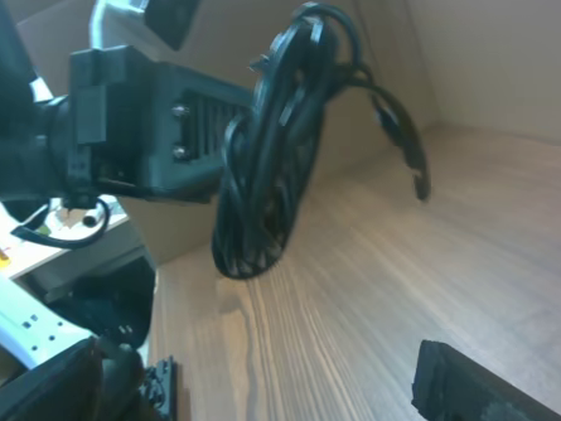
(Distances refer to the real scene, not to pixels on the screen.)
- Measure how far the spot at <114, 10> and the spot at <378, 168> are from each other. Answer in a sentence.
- Measured point to point, the spot at <114, 10> and the spot at <378, 168> are 80.4 cm apart.
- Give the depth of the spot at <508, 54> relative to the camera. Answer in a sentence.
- The spot at <508, 54> is at a depth of 73.4 cm.
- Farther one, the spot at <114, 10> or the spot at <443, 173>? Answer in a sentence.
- Of the spot at <114, 10> and the spot at <443, 173>, the camera is farther from the spot at <443, 173>.
